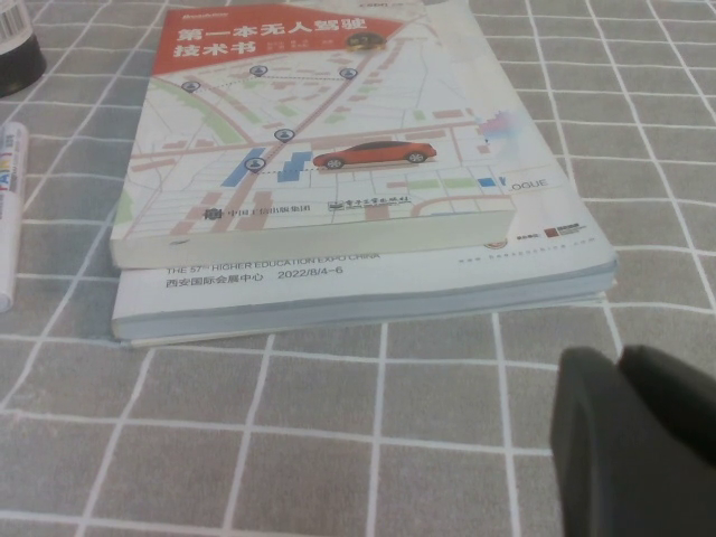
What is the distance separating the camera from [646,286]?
30.9 centimetres

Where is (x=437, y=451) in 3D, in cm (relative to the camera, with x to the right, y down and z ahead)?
(3.2, 6.4, 24.7)

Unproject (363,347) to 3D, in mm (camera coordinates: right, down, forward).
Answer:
(6, 30, 283)

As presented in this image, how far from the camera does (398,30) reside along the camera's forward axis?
426 mm

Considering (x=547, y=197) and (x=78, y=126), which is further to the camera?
(x=78, y=126)

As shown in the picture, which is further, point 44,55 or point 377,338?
point 44,55

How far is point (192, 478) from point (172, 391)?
0.041m

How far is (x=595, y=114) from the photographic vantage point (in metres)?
0.419

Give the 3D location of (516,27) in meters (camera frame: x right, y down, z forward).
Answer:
(0.126, -0.188, 0.513)

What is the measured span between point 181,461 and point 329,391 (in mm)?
61

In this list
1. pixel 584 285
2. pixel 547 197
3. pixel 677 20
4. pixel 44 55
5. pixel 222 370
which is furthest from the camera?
pixel 677 20

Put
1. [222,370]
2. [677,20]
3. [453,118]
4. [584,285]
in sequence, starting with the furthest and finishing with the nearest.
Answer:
[677,20], [453,118], [584,285], [222,370]

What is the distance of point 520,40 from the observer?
496 mm

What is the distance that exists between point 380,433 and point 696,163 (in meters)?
0.253

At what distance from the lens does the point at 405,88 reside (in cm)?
37.4

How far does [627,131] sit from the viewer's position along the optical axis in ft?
1.328

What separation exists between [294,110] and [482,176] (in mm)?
111

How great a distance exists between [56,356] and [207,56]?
0.208m

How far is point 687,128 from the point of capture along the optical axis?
408 mm

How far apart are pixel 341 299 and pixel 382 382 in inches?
1.52

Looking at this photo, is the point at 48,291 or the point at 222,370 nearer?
the point at 222,370

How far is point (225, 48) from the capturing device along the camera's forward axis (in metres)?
0.411

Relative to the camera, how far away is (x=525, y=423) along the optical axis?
0.840 feet
